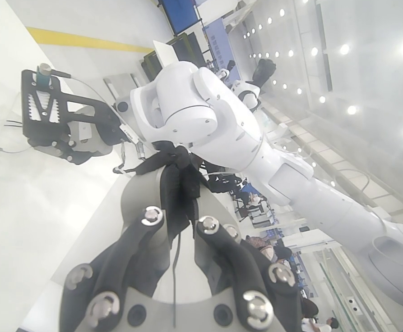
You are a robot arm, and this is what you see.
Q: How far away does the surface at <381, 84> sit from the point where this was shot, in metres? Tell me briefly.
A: The depth of the surface at <381, 84> is 4.332 metres.
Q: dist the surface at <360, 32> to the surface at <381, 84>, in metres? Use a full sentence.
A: In the real scene, the surface at <360, 32> and the surface at <381, 84> are separated by 1.095 metres, point to point.
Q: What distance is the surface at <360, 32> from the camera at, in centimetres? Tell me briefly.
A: The depth of the surface at <360, 32> is 432.8 centimetres.
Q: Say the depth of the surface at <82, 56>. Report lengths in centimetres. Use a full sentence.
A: In this image, the depth of the surface at <82, 56> is roughly 167.6 centimetres.
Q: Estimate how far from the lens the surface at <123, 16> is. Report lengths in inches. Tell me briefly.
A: The surface at <123, 16> sits 118.4 inches from the camera.
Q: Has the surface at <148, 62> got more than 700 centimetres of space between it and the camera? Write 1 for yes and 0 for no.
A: 0
